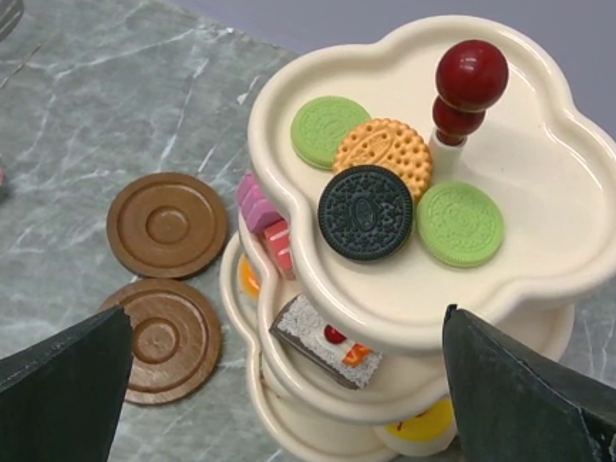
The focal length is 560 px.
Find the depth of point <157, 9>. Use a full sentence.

The distance between the lens and point <157, 9> is 65.4 cm.

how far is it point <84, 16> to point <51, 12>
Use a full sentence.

The Euclidean distance from point <84, 16> to point <51, 12> measures 3.6 cm.

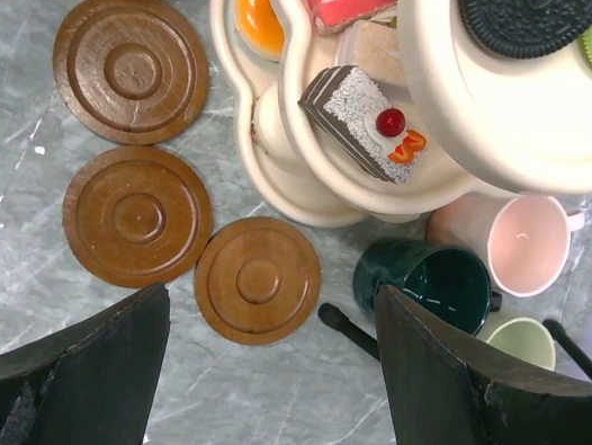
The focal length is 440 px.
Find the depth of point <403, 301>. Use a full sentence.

The distance between the lens and point <403, 301> is 12.2 cm.

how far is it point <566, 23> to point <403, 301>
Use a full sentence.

The Euclidean distance from point <566, 23> to point <403, 301> measures 10.1 cm.

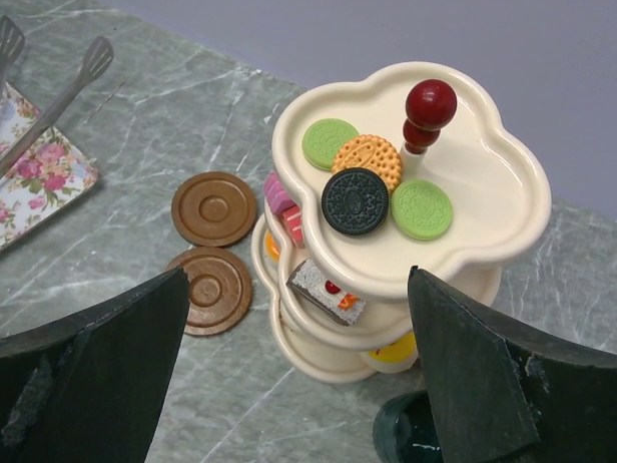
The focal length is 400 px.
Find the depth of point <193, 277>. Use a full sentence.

The distance between the lens and point <193, 277> is 48.0 cm.

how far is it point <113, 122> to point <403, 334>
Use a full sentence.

The Euclidean distance from point <113, 122> to point <403, 334> measures 48.6 cm.

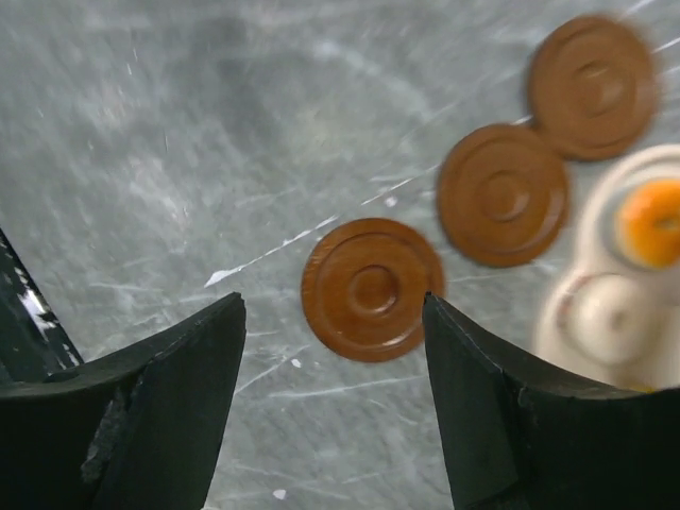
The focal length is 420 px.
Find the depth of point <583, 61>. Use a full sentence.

The distance between the lens and point <583, 61> is 31.9 cm.

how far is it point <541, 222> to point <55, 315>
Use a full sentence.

The Euclidean distance from point <541, 222> to point <55, 315> measures 36.7 cm.

